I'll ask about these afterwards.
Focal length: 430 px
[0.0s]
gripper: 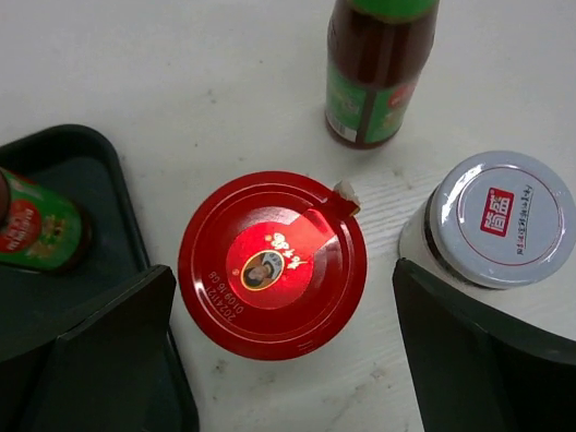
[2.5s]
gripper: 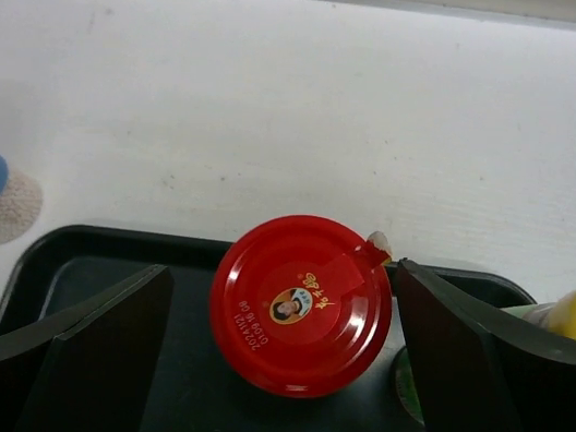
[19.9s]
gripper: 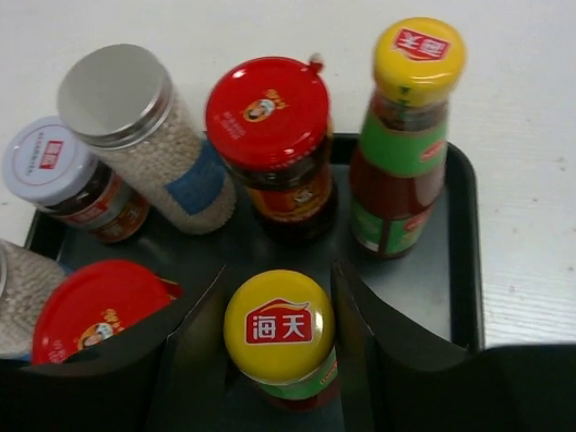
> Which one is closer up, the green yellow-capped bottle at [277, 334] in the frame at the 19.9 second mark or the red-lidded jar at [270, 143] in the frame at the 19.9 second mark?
green yellow-capped bottle
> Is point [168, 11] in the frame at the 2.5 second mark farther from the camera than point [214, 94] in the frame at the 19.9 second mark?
Yes
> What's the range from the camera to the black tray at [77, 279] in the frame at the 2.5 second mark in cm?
30.5
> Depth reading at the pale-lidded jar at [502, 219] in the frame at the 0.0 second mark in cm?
18.2
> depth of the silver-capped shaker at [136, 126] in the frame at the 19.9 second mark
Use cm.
21.4
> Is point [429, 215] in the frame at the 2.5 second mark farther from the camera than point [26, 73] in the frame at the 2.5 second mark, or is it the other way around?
point [26, 73] in the frame at the 2.5 second mark
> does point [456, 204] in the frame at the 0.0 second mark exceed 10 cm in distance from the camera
Yes
